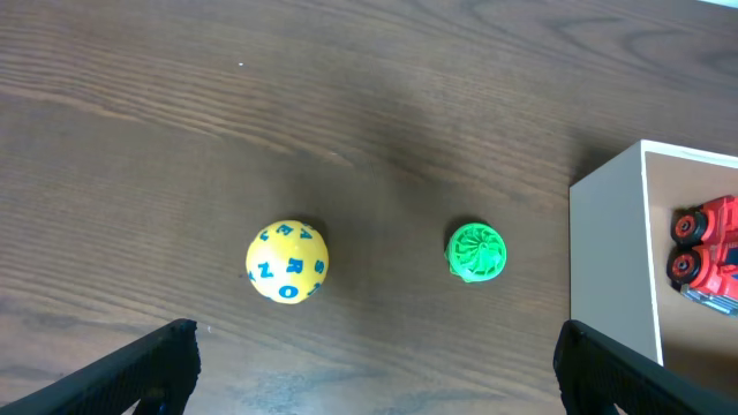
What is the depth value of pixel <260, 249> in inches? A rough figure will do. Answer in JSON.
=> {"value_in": 11}
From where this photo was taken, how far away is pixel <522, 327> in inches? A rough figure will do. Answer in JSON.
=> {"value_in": 13}
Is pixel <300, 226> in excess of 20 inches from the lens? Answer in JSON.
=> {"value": false}
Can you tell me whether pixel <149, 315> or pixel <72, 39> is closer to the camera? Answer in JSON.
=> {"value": "pixel <149, 315>"}
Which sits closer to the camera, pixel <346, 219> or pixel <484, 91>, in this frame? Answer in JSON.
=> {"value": "pixel <346, 219>"}
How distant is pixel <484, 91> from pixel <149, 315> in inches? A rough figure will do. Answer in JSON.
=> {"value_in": 16}
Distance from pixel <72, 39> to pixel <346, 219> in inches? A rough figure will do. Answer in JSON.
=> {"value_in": 14}
